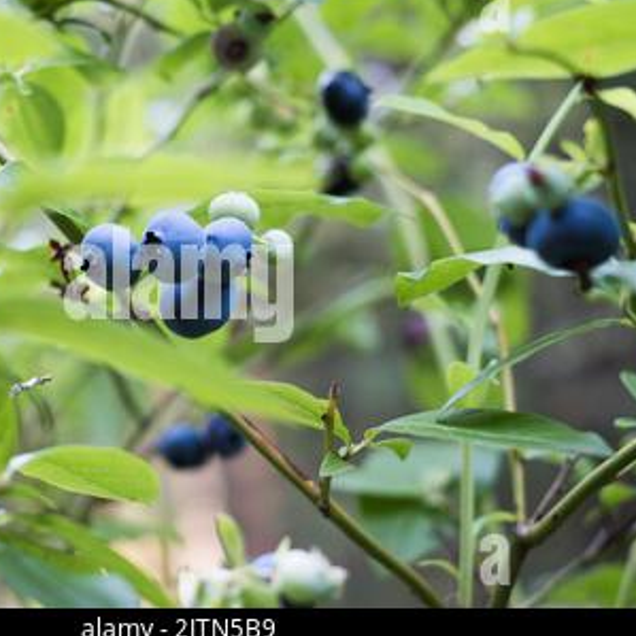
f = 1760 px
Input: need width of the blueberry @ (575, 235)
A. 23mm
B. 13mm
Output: B.
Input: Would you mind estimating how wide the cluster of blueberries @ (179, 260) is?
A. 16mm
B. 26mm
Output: B.
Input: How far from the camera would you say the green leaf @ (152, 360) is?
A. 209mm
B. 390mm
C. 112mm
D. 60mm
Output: A.
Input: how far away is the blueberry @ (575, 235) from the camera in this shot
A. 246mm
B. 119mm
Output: A.
